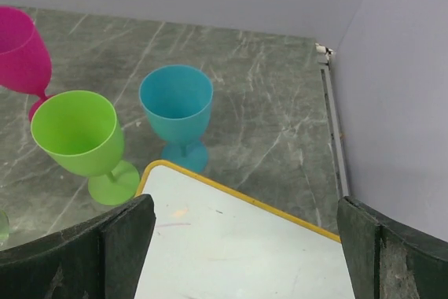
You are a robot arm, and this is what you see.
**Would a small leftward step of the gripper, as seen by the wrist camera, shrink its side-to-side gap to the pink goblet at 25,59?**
yes

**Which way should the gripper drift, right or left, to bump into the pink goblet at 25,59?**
left

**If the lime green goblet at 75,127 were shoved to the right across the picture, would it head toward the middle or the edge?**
the middle

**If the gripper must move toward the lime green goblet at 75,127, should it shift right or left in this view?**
left

